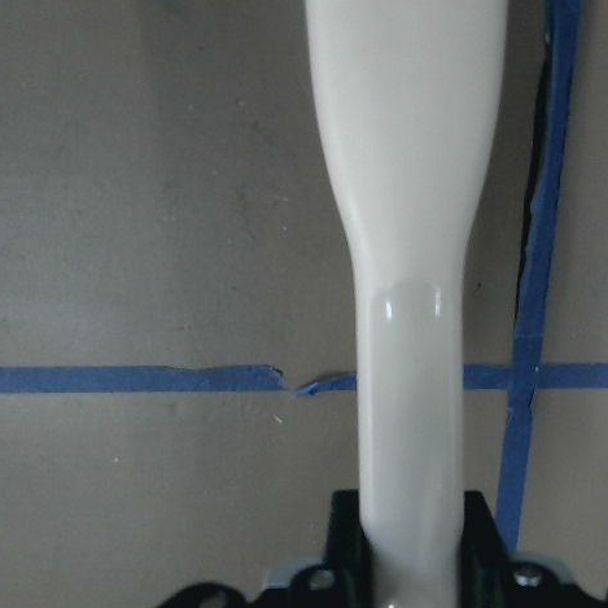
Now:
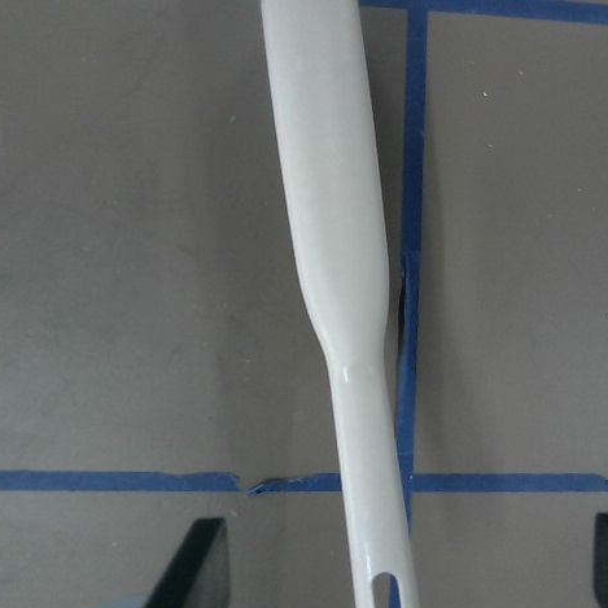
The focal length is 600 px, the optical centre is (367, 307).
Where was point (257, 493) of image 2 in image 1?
[310, 393]
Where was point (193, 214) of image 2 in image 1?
out of view
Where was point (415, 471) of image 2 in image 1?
[544, 360]
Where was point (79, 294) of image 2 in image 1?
[0, 93]
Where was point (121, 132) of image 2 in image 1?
out of view
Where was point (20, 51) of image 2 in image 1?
out of view
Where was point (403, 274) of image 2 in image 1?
[547, 38]
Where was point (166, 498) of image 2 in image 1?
[181, 401]
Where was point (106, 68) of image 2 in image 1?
out of view
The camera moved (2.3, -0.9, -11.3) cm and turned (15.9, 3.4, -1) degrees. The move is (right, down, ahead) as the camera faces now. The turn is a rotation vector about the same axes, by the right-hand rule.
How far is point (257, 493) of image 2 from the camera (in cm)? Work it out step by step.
In image 1: (310, 393)
Lens distortion: small
Without the rotation = (310, 393) rotated by (-15.9, -3.4, 1) degrees = (264, 575)
Shift in y = 575 - 493 = 82 px
Pixels from centre = 575 - 307 = 268 px
Depth = (focal length × move down - pixels from centre × move ahead) / shift = (600 × (-0.9) - 268 × (-11.3)) / 82 = (-540 - (-3028.4)) / 82 = 2488.4 / 82 = 30.3 cm
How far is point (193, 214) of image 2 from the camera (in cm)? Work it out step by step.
In image 1: out of view, so can't triangulate
Depth by eye ≈ 29.0 cm
